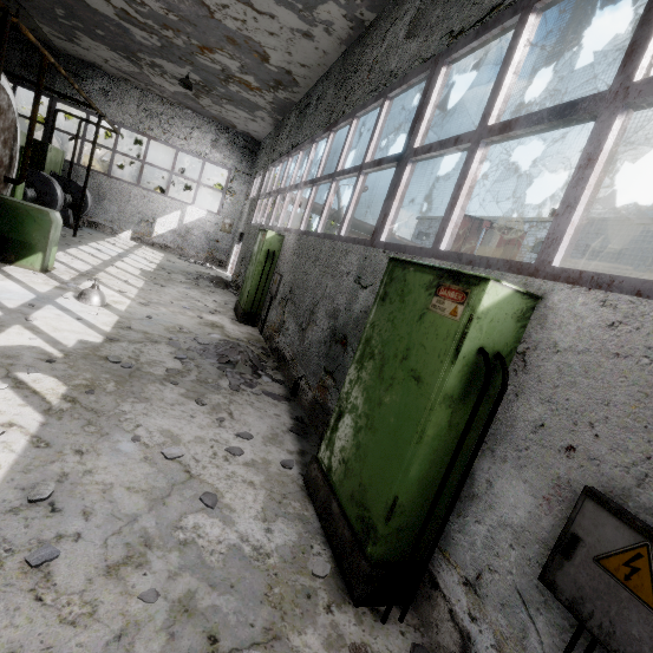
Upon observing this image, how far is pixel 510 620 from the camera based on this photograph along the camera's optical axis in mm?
2181

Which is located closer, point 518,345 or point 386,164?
point 518,345

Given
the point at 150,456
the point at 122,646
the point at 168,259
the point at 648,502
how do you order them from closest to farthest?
the point at 648,502, the point at 122,646, the point at 150,456, the point at 168,259

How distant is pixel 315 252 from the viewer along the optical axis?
7.07 meters

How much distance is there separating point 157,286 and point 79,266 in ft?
6.35

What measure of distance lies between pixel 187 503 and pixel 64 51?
2092cm

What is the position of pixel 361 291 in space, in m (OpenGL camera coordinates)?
(0.46, 0.46, -4.95)

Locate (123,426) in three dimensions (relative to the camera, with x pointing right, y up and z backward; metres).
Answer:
(-2.07, -1.03, -3.84)

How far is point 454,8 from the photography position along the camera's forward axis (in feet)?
15.0

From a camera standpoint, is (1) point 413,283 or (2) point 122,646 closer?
(2) point 122,646

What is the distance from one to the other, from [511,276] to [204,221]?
19577 millimetres

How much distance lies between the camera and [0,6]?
637 centimetres

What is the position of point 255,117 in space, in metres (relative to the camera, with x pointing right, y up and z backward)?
(-3.00, 8.83, -16.03)

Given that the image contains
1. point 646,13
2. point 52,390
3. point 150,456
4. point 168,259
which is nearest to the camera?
point 646,13

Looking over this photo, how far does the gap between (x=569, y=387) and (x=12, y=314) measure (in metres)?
6.97

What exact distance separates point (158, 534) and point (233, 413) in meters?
2.20

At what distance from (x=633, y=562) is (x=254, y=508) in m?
2.66

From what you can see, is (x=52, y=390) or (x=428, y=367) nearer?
(x=428, y=367)

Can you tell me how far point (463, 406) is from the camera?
256cm

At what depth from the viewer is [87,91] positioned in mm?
17008

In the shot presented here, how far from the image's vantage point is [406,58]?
548 centimetres

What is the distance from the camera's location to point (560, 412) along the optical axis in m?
2.22

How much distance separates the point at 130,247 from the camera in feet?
54.2
